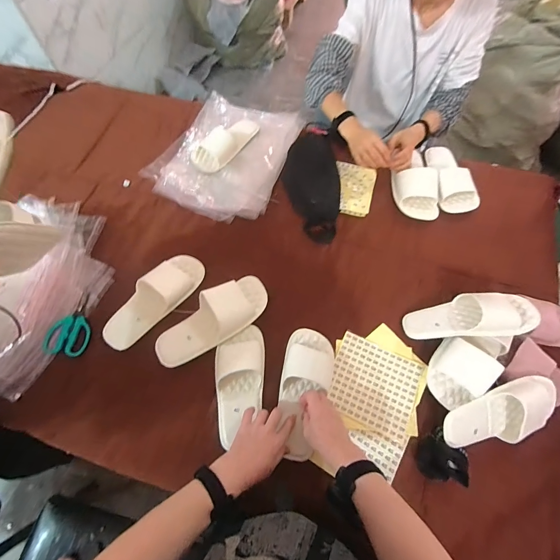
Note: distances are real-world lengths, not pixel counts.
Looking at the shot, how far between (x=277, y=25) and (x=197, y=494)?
280.2cm

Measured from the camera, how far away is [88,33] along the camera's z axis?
5.255ft

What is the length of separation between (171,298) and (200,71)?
7.133 feet

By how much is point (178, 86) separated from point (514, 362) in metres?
2.478

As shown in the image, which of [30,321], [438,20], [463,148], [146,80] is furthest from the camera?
[146,80]

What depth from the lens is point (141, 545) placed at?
37.2 centimetres

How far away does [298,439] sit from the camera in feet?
1.928

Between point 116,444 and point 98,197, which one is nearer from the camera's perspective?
point 116,444

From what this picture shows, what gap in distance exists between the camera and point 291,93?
7.387 feet

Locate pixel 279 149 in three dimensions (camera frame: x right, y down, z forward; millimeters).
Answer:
(-2, -356, 867)

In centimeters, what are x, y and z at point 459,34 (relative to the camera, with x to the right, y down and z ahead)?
(48.2, -65.8, 84.9)

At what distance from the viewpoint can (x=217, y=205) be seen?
80.8 centimetres

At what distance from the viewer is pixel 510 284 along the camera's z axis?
0.733 m

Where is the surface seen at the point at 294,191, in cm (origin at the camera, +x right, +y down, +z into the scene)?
(3.8, -22.8, 81.7)

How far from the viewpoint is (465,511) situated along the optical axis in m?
0.529

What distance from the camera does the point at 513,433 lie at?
0.571 meters

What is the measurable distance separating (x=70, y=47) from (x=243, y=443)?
197.1 centimetres

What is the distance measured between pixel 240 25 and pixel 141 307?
222.6 centimetres

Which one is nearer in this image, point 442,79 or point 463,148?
point 442,79

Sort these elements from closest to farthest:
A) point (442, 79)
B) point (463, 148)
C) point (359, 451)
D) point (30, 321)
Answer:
point (359, 451), point (30, 321), point (442, 79), point (463, 148)

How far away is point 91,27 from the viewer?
1.609 meters

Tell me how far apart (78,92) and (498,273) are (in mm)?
1322

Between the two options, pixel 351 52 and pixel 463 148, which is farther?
pixel 463 148
